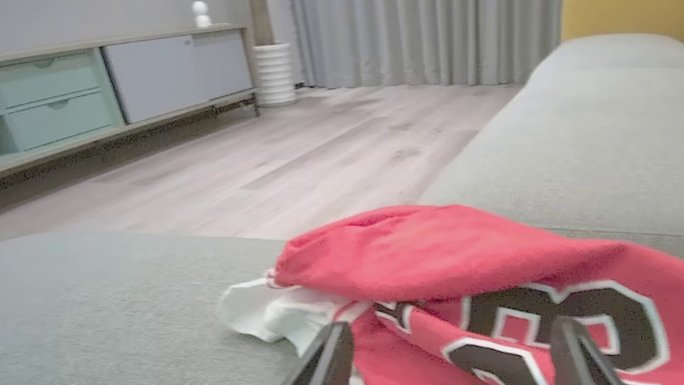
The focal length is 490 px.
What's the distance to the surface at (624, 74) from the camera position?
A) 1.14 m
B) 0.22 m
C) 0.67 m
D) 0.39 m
A
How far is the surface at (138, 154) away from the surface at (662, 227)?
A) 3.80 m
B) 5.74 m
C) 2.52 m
C
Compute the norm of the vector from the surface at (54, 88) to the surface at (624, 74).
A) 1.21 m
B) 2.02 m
B
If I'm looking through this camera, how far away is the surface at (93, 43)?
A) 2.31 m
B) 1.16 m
A
